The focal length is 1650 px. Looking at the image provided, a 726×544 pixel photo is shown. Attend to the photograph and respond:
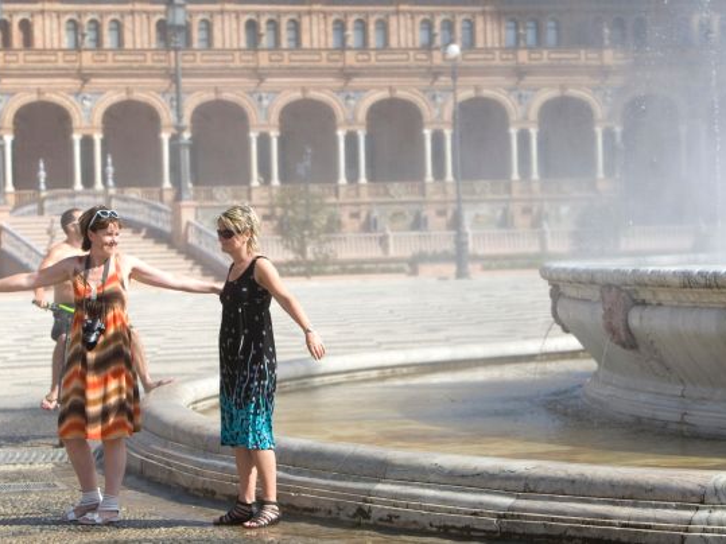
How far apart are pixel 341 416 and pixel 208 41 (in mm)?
56415

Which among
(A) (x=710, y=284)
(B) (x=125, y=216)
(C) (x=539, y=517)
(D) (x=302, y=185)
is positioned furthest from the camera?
(D) (x=302, y=185)

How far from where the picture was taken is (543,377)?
1289 centimetres

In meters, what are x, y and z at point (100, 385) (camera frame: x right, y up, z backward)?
(-1.16, -0.50, -7.26)

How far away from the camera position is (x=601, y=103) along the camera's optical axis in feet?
213

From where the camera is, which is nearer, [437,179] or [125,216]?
[125,216]

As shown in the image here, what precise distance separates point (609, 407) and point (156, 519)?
342 centimetres

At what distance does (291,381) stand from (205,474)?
449 centimetres

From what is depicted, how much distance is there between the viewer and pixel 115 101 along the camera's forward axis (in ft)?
196

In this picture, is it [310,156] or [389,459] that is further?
[310,156]

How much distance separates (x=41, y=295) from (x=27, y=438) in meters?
0.95

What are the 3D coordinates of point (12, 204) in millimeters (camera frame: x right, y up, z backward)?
(-11974, 2326, -56204)

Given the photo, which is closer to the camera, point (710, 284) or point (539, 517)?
point (539, 517)

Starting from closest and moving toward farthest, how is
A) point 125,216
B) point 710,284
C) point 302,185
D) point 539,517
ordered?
point 539,517
point 710,284
point 125,216
point 302,185

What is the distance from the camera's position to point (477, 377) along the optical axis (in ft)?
43.1

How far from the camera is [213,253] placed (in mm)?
41913

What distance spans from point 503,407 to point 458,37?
57965 mm

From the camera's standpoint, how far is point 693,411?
887cm

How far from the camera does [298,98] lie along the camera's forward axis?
6220cm

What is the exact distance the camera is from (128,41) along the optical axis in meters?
64.2

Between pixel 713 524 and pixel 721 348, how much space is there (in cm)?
238

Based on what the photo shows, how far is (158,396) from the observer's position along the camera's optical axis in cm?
1005

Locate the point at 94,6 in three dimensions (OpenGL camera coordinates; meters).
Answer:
(-10.39, 10.31, -63.71)
